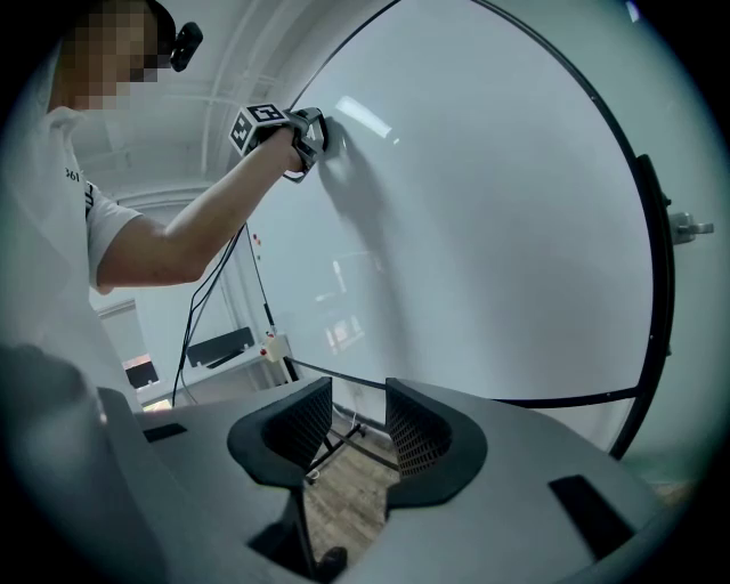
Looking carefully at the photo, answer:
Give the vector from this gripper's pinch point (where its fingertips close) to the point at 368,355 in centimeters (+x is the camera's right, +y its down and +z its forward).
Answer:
(2.0, 11.1, 30.2)

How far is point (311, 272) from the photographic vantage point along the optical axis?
48.3 cm

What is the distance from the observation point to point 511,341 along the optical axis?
205 millimetres

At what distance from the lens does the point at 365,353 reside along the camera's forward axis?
415 millimetres

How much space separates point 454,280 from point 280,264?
59.9 cm

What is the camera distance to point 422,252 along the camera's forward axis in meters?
0.27

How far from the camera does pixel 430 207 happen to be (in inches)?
9.52

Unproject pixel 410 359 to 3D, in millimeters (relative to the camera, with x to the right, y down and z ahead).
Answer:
(95, 146, 333)

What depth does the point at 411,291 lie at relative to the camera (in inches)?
11.79

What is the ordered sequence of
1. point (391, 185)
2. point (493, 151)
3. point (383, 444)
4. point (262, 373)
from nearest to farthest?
1. point (493, 151)
2. point (391, 185)
3. point (383, 444)
4. point (262, 373)

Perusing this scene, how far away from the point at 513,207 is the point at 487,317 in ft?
0.53

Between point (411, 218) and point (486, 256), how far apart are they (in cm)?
13.1

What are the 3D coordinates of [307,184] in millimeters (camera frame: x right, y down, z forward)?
(-153, -284, 412)

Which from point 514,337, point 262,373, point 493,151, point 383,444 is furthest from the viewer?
point 262,373

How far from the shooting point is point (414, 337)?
0.31 meters

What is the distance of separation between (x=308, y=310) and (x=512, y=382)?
1.806ft

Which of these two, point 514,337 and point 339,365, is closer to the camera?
point 514,337

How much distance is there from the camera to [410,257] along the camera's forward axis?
0.29m

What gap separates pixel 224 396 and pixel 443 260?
2640 mm

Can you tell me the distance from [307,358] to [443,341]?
56.6 cm

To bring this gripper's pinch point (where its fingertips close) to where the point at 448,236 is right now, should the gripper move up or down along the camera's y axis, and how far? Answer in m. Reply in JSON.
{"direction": "up", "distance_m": 0.132}

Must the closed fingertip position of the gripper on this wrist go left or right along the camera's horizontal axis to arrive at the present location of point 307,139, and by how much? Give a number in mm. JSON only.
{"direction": "left", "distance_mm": 102}

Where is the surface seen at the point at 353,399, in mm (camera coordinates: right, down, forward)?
(-85, 862, 1203)

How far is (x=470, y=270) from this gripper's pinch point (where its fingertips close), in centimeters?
21.9

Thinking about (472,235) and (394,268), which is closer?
(472,235)

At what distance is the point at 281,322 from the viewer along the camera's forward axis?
0.76m
